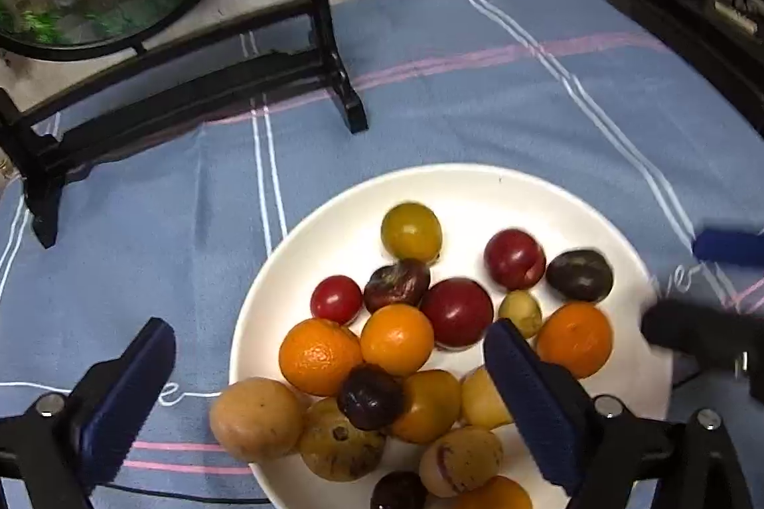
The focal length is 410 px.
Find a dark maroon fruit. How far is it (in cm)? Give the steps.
Pixel: (403, 282)
Endpoints: (364, 289), (429, 279)
Span in pixels = sqrt((429 - 364)**2 + (289 - 279)**2) = 66 px
Physical span ~ 3.8 cm
Depth = focal length * physical span / span in pixels = 410 * 3.8 / 66 = 23.6 cm
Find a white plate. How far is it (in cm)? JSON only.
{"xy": [473, 201], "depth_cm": 26.8}
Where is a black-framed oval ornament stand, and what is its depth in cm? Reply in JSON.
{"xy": [46, 162], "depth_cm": 36.8}
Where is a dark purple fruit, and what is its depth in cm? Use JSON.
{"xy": [399, 498], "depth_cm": 15.3}
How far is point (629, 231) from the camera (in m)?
0.242
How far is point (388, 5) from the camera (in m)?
0.496
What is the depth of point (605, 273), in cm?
19.7
